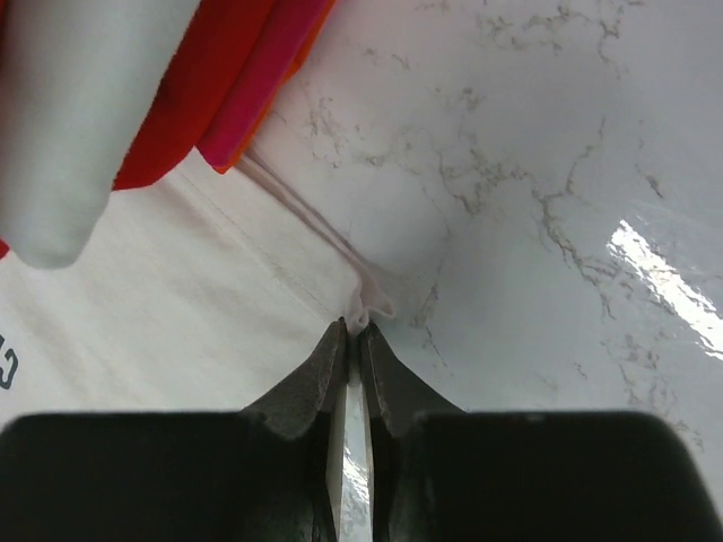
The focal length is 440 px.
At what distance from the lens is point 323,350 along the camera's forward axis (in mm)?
116

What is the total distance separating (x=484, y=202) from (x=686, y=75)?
0.186 ft

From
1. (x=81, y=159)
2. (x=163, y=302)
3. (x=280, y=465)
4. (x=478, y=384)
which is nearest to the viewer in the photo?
(x=280, y=465)

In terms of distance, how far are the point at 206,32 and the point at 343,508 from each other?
0.167m

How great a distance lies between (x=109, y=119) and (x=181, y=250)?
4.13 inches

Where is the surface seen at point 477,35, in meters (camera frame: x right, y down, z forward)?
(0.033, -0.067, 0.124)

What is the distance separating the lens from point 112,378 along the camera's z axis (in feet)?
0.698

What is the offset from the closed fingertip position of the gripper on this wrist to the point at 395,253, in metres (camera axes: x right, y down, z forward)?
(0.014, -0.027, -0.004)

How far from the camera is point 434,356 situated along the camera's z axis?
146 millimetres

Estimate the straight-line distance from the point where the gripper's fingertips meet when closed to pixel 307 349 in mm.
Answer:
25

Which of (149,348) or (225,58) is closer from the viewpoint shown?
(225,58)

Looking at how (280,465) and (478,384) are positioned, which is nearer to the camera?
(280,465)

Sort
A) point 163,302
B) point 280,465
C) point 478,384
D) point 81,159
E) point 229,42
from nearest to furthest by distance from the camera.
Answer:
point 280,465 → point 81,159 → point 229,42 → point 478,384 → point 163,302

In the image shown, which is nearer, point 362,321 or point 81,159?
point 81,159

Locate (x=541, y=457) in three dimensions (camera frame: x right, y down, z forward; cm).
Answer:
(1.3, 1.3, 3.2)

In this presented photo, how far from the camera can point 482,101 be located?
12.6cm

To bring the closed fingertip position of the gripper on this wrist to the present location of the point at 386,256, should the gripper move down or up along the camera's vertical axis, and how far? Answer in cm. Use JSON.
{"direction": "up", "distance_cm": 2.6}

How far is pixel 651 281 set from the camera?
118mm

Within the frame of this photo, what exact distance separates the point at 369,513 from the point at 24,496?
0.159 metres

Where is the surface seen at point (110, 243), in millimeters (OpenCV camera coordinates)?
(-112, -13, 196)

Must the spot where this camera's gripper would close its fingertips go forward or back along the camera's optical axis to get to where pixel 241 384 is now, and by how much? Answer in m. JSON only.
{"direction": "forward", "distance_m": 0.032}

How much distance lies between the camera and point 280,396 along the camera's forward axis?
86 millimetres

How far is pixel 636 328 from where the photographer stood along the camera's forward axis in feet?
0.398

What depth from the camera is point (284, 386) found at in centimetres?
9.2

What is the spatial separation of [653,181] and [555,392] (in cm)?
6.5

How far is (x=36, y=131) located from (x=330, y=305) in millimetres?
99

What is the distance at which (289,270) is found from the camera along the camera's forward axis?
16.1cm
